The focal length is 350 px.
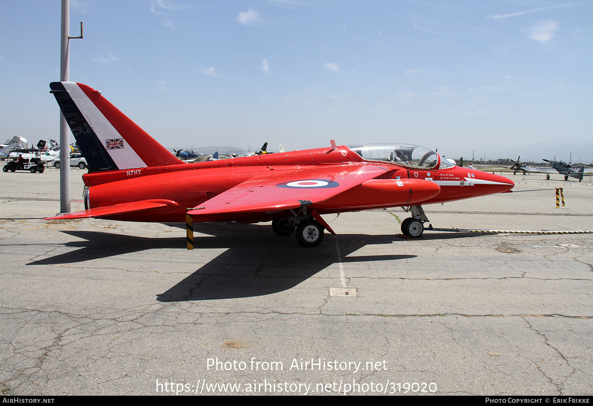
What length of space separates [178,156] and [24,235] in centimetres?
4504

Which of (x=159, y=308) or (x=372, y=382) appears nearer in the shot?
(x=372, y=382)

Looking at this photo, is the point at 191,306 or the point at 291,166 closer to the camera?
the point at 191,306

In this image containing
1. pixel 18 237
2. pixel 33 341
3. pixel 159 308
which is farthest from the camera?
pixel 18 237

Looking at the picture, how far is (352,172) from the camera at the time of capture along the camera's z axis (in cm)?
959

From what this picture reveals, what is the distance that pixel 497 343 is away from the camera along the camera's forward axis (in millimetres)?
4379

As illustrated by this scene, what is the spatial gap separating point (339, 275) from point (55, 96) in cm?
913

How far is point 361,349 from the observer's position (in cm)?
421

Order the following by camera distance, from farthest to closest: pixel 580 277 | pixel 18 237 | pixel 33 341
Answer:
pixel 18 237, pixel 580 277, pixel 33 341

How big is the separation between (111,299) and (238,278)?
7.09 ft

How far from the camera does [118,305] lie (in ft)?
17.8

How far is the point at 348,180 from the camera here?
28.7ft

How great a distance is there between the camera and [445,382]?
358cm

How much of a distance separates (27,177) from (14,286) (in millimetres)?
28724

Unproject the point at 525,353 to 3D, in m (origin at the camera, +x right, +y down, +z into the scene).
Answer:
(2.70, 1.78, 4.15)

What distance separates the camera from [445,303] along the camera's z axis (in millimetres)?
5594

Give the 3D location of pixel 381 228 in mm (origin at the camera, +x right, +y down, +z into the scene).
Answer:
(2872, 864, 11922)

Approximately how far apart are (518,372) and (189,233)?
4.95 metres

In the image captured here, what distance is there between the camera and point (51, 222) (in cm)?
1172

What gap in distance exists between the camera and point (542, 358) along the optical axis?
13.3 ft

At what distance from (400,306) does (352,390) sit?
2.32 m

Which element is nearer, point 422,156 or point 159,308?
point 159,308

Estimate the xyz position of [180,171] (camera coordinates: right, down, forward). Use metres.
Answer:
(-3.33, -0.91, 10.14)
